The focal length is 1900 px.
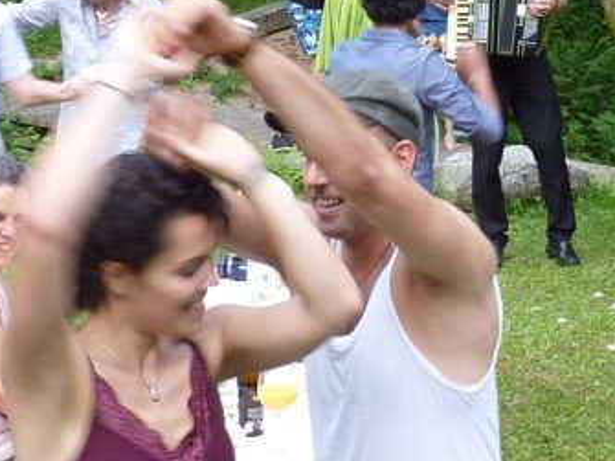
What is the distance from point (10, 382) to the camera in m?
2.32

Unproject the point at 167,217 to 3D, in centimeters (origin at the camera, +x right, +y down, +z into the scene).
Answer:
(-17, -2, 237)

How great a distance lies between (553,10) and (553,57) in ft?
14.2

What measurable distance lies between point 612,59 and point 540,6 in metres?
4.37

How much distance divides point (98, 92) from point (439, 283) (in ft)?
2.16

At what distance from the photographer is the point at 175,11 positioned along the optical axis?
2293 millimetres

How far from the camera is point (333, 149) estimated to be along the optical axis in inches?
95.2

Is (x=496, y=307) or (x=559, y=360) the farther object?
(x=559, y=360)

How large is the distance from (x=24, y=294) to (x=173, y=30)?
357 mm

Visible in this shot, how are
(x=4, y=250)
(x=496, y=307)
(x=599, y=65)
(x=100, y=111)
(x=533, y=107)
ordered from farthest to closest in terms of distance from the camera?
1. (x=599, y=65)
2. (x=533, y=107)
3. (x=4, y=250)
4. (x=496, y=307)
5. (x=100, y=111)

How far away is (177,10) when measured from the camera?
2295mm

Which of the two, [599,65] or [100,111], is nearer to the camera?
[100,111]

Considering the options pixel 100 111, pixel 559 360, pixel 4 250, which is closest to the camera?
pixel 100 111

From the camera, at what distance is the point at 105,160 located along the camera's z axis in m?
2.31

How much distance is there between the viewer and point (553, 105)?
343 inches

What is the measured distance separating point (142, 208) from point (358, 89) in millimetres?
609

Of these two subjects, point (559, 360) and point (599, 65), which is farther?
point (599, 65)

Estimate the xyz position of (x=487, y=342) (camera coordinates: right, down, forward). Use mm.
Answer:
(259, 161, 2727)

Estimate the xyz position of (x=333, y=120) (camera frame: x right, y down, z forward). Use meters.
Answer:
(0.03, -0.14, 2.42)

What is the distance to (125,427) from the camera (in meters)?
2.37

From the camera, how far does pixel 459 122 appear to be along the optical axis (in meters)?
7.40

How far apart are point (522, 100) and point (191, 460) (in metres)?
6.48

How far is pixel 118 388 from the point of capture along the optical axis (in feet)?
7.91
